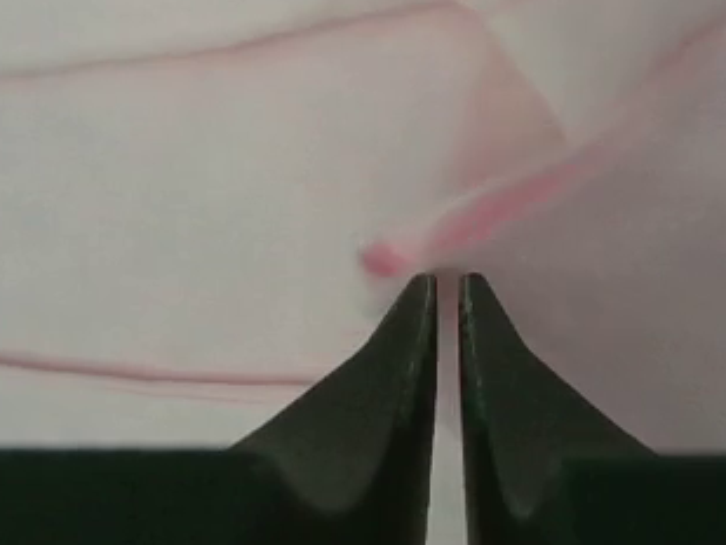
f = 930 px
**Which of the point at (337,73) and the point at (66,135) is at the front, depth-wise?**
the point at (337,73)

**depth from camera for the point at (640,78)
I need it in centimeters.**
15.7 centimetres

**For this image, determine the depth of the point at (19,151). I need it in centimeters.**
22.6 centimetres

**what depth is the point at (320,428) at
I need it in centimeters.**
8.8 centimetres

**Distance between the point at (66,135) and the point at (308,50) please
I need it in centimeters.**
6.7 centimetres

